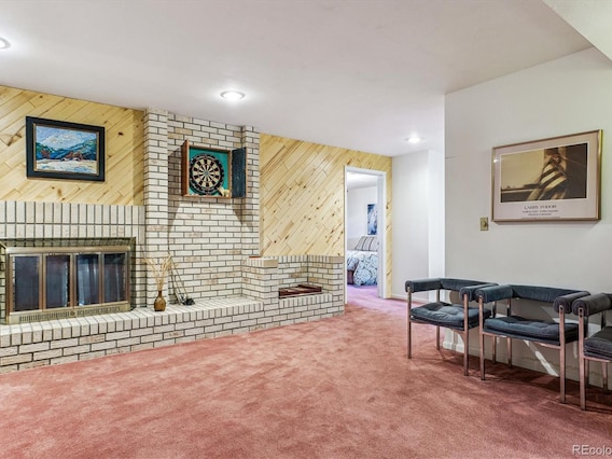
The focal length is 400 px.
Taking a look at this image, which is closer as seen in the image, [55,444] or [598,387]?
[55,444]

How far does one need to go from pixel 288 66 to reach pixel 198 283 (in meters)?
2.67

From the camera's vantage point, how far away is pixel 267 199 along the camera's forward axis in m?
5.38

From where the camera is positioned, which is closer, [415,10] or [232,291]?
[415,10]

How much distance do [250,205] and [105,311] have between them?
203 centimetres

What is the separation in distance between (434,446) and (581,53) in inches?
114

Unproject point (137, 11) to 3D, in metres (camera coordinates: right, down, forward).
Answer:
(-1.02, -1.31, 2.38)

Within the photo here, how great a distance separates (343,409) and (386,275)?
14.4 ft

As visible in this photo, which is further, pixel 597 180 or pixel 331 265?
pixel 331 265

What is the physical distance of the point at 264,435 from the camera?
84.9 inches

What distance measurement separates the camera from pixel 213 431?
2.19m

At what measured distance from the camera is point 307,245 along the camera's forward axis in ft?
19.2

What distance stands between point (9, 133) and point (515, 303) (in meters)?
4.69

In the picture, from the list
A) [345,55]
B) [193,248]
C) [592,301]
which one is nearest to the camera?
[592,301]

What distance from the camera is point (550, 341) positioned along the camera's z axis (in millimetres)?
2689

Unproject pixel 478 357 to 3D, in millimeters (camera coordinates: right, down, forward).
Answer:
(1537, 1136, 3587)

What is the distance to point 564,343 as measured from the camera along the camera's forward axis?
8.59 ft

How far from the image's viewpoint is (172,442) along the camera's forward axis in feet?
6.81

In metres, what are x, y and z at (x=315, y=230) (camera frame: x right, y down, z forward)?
(0.13, 0.01, 5.94)

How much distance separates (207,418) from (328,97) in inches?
119

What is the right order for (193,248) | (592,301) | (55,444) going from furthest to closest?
(193,248), (592,301), (55,444)

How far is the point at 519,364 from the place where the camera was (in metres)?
3.31

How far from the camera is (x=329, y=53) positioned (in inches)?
117
